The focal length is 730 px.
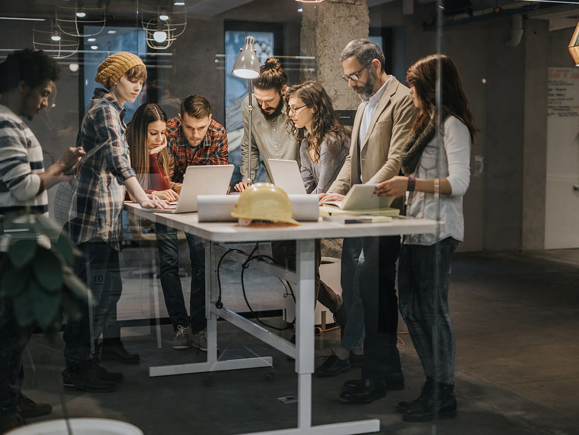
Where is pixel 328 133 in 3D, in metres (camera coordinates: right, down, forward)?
(0.18, -0.38, 3.29)

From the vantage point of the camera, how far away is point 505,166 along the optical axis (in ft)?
22.2

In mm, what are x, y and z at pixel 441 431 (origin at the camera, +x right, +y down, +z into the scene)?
(620, 871, 2972)

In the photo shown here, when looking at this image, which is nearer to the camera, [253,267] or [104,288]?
[104,288]

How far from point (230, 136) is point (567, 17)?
8.54 ft

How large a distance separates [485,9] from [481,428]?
4495mm

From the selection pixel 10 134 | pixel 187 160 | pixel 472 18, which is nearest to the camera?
pixel 10 134

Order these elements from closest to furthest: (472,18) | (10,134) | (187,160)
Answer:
1. (10,134)
2. (187,160)
3. (472,18)

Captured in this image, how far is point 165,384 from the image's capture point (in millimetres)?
3277

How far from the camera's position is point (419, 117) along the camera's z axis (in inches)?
118

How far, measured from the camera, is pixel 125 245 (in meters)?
2.90

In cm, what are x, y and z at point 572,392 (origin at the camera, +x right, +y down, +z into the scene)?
(136, 84, 351)

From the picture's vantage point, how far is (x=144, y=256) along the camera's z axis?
3.05m

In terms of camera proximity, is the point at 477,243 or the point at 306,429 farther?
the point at 477,243

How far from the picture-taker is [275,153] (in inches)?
127

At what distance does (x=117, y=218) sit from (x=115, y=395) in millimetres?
780

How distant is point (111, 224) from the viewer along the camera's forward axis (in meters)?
2.78

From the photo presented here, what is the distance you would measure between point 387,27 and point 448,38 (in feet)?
14.0

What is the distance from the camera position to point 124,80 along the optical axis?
275 cm

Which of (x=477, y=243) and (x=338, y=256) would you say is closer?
(x=338, y=256)

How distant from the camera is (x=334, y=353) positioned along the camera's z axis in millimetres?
3360

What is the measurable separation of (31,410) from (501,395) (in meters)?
2.11

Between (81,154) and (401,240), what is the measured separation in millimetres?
1351
